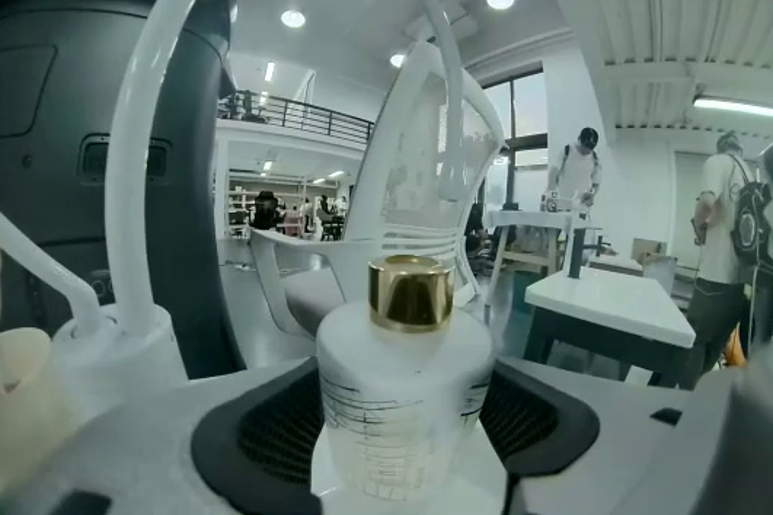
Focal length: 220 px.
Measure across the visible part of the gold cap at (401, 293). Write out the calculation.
True span ≈ 3.4 cm
Endpoints: (369, 293), (453, 293)
Apparent span = 453 - 369 = 84 px
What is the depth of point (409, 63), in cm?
25.0
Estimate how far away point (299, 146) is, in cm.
464.6
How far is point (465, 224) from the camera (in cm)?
66.5
